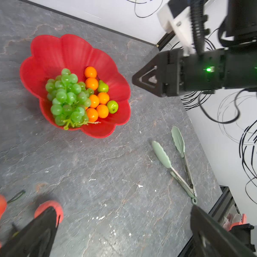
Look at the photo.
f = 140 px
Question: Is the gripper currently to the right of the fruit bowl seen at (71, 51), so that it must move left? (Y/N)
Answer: Y

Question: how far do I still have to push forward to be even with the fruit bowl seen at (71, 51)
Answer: 348 millimetres

